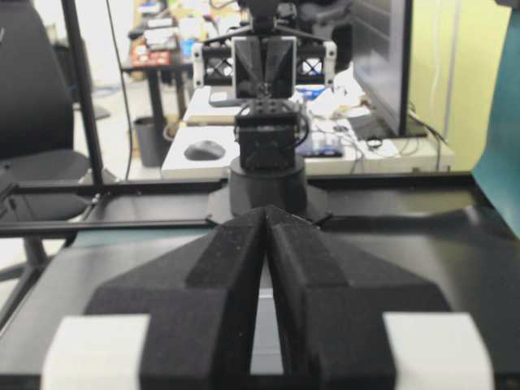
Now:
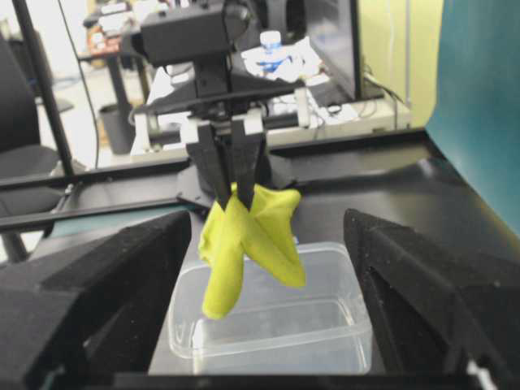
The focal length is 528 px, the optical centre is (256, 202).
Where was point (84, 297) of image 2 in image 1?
on the gripper
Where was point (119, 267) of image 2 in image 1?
on the gripper
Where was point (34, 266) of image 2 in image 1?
on the gripper
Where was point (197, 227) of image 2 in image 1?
hidden
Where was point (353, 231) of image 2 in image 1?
on the gripper
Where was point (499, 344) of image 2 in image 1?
on the gripper
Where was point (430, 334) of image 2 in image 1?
on the gripper
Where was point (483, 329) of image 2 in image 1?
on the gripper
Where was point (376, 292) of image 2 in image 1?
on the gripper
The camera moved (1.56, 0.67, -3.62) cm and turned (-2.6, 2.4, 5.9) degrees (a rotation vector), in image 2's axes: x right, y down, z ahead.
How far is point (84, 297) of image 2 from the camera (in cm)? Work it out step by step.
Same point in image 1: it moves with the camera, so can't triangulate
Depth by eye ≈ 8.6 cm
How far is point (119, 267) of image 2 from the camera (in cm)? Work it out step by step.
Same point in image 1: it moves with the camera, so can't triangulate
Depth by eye ≈ 10.1 cm
